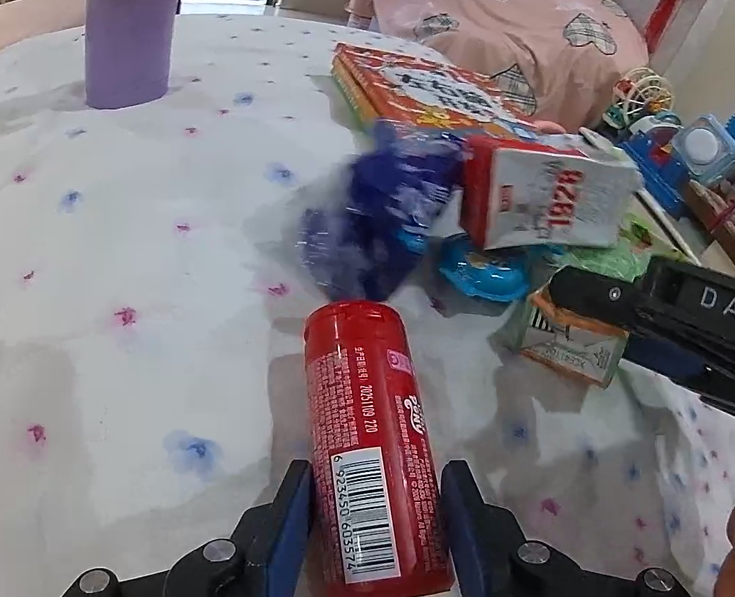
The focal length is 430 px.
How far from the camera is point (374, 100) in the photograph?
25.9 cm

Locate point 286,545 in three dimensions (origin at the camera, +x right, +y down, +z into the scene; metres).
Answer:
(-0.017, 0.050, 0.076)

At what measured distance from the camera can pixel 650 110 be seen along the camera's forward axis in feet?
3.737

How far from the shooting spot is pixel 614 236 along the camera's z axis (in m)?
0.196

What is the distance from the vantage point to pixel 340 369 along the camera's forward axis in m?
0.118

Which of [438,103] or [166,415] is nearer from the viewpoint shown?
[166,415]

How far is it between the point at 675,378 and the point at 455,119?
0.207 metres

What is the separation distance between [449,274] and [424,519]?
0.119 meters

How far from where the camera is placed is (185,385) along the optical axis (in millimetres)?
129

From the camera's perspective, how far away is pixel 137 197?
0.591 feet

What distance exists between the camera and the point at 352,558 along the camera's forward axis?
0.288 ft

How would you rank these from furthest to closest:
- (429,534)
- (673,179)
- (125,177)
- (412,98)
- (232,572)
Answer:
(673,179) > (412,98) > (125,177) > (429,534) > (232,572)

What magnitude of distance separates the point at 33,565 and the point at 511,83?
58.68 inches

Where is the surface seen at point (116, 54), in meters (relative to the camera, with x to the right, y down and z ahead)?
(-0.156, -0.161, 0.206)

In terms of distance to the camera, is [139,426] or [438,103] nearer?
[139,426]

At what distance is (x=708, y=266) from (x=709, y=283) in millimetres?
1081

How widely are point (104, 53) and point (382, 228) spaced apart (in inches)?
8.82

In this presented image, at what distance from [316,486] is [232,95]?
0.882 feet

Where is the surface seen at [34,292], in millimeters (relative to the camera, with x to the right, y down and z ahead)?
(-130, -8, 132)

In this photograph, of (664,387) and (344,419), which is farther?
(664,387)

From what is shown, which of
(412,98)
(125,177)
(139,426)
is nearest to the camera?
(139,426)

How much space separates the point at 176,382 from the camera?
128 millimetres

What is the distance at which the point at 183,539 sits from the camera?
9.7 cm
